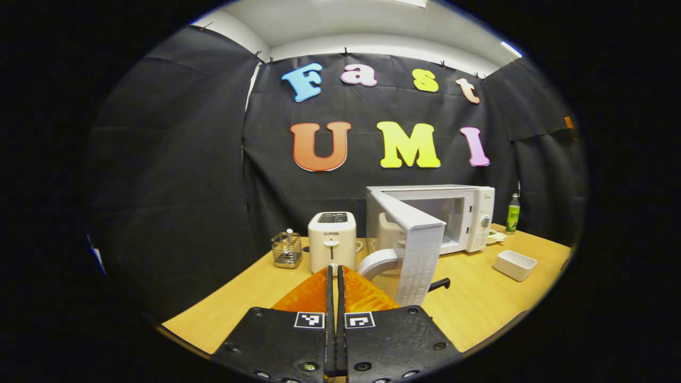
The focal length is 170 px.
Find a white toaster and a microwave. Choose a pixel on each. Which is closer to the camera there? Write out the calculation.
White toaster: pixel (332, 227), depth ≈ 39.4 cm
Microwave: pixel (459, 204), depth ≈ 45.5 cm
Compare the depths: 39.4 < 45.5
Answer: white toaster
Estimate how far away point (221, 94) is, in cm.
60.0
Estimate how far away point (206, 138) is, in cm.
58.5
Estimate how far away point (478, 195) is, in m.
0.401
